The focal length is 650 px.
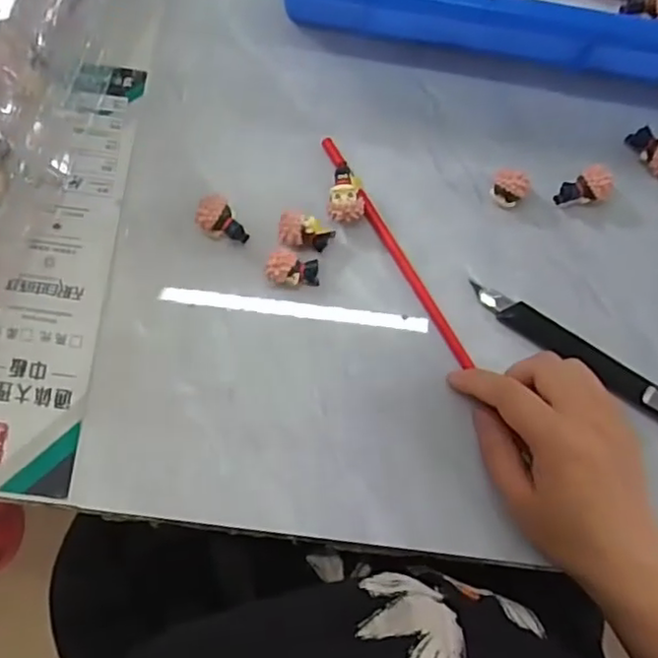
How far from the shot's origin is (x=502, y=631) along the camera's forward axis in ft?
0.953

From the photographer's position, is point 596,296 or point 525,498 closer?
point 525,498

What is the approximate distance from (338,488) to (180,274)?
14.8 cm

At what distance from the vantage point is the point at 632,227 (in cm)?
37.5

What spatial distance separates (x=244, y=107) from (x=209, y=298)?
113 mm

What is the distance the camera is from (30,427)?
357 mm

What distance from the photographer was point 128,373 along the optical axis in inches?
14.19

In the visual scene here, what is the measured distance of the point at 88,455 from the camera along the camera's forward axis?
1.161 ft

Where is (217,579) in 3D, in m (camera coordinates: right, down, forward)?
(-0.066, 0.149, 0.390)

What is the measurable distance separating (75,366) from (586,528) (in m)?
0.277

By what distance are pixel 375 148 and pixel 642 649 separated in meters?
0.294

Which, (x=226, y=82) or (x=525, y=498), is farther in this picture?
(x=226, y=82)

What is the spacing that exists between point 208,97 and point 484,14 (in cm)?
15.8

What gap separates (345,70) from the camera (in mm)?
388

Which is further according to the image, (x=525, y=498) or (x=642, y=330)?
(x=642, y=330)

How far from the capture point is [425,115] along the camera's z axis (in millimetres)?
386

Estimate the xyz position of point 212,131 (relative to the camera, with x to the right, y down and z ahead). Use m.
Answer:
(-0.067, -0.114, 0.376)

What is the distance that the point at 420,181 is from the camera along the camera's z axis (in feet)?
1.242

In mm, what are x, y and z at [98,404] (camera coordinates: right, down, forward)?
(-126, 41, 359)

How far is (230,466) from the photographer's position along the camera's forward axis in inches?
13.98

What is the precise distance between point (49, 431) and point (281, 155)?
0.660 ft
